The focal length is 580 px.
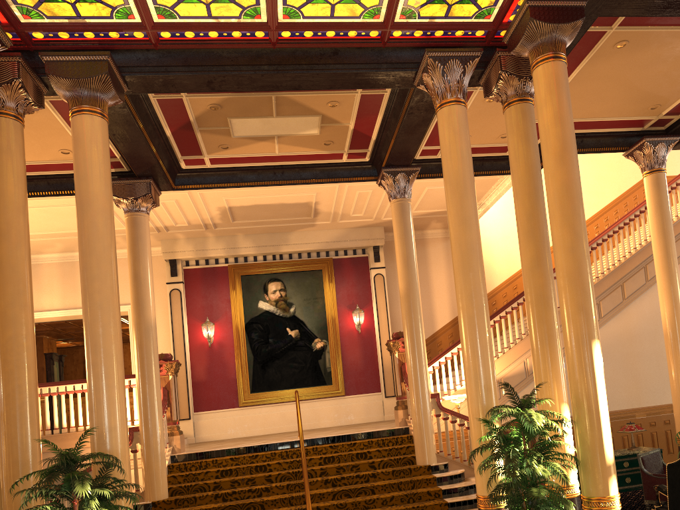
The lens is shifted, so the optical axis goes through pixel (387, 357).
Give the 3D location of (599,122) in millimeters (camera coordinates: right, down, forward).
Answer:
(3469, -3865, 9483)

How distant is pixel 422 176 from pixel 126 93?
514cm

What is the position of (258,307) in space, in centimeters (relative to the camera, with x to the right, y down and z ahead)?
(-310, -123, 1403)

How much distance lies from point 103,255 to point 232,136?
3.55 meters

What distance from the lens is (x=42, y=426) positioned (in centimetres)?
1538

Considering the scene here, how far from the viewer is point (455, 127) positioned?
6542mm

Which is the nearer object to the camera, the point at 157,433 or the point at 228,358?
the point at 157,433

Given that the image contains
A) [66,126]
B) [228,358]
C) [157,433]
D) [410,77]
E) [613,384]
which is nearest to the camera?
[410,77]

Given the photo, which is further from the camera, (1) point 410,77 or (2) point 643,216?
(2) point 643,216

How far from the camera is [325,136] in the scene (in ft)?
29.2

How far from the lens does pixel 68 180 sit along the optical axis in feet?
30.4

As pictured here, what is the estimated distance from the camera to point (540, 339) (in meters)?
6.54

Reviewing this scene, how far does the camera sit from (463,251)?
6.46m

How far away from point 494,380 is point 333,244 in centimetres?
862

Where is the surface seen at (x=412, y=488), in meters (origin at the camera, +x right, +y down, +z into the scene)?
(0.45, 2.03, 8.99)

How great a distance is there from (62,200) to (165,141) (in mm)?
3434

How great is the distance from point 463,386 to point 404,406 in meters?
1.21

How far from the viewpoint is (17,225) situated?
5775 mm

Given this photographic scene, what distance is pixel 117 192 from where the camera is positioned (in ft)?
29.1

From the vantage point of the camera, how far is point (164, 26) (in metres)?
5.95

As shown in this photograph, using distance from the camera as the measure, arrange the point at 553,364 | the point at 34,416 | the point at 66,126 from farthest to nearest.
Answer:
1. the point at 66,126
2. the point at 553,364
3. the point at 34,416

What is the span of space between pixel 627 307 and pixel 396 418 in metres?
5.24

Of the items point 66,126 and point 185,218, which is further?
point 185,218
